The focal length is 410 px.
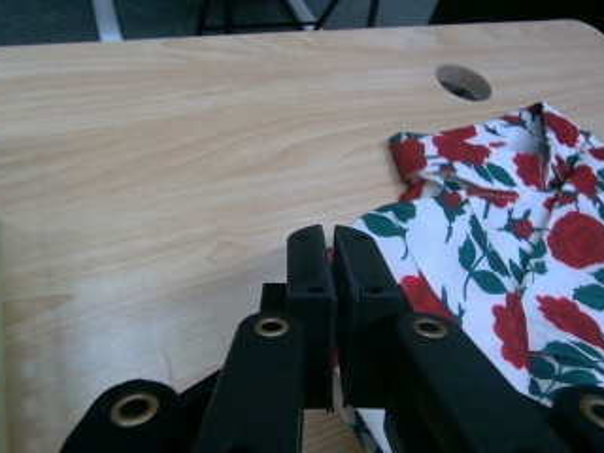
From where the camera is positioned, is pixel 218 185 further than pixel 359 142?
No

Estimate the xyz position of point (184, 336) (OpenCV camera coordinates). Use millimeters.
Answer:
(-52, 49, 179)

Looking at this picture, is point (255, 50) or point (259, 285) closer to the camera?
point (259, 285)

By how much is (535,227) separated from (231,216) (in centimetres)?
17.8

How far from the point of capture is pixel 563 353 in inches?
7.41

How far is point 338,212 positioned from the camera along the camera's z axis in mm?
239

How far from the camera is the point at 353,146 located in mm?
275

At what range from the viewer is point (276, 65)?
31.0 cm

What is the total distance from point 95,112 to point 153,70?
0.056 metres

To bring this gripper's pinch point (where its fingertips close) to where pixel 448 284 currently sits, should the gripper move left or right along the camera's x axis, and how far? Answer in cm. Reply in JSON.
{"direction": "right", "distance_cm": 7.0}

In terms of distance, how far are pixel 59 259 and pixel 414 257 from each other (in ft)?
0.569

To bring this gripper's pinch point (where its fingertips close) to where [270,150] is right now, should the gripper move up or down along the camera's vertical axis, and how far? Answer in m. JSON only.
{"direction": "up", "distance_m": 0.055}

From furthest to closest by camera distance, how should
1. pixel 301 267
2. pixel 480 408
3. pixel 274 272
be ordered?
pixel 274 272 → pixel 301 267 → pixel 480 408

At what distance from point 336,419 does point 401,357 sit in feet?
0.396

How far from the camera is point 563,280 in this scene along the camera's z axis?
229 millimetres

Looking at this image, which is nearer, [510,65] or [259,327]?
[259,327]

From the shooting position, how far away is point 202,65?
11.52 inches

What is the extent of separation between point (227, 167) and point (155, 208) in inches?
1.97

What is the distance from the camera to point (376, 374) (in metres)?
0.078

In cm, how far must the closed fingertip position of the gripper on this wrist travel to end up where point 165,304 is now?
10.2

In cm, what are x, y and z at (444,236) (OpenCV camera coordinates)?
(7.6, 0.6, 22.4)

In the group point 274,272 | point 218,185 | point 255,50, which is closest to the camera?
point 274,272

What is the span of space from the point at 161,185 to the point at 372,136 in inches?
5.72

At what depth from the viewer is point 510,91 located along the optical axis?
0.358 m

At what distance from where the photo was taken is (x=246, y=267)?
0.205m

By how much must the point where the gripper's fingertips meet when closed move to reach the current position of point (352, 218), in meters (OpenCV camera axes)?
(0.024, -0.013, 0.125)

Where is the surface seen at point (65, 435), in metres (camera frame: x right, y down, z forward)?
(-0.089, 0.078, 0.148)
